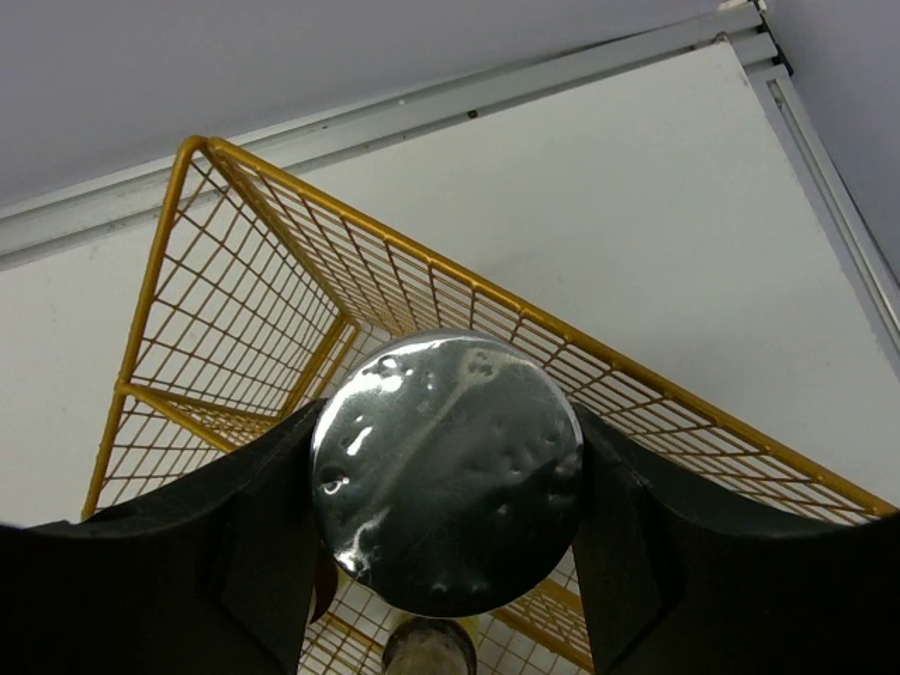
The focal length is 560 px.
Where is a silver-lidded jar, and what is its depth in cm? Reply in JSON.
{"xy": [445, 474], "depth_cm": 11.0}
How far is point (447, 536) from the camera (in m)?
0.11
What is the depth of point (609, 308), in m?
0.37
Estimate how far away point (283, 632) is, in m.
0.10
